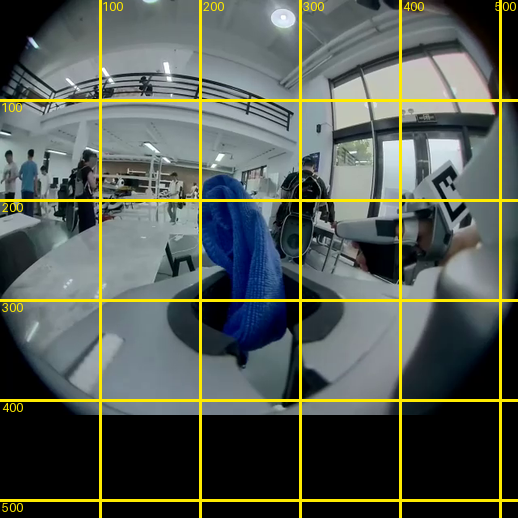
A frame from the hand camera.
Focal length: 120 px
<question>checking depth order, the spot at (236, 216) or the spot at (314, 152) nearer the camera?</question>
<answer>the spot at (236, 216)</answer>
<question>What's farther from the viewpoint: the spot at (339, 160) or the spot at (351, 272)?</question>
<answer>the spot at (339, 160)</answer>
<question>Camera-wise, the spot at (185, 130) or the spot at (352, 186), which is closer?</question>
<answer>the spot at (352, 186)</answer>
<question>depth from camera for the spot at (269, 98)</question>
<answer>2.77 m</answer>
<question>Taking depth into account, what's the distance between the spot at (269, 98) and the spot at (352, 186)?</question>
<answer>3.15 m</answer>
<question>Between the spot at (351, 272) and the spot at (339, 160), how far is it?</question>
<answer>2.24 m</answer>
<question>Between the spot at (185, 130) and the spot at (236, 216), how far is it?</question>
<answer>3.91 m</answer>
